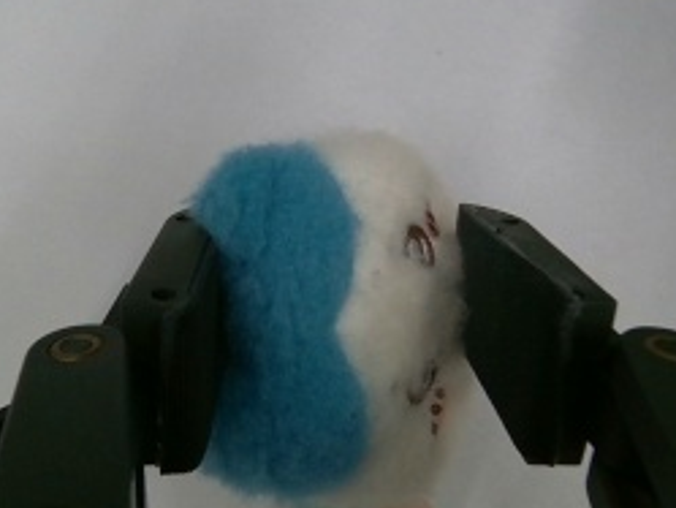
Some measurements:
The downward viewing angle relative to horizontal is 78 deg.
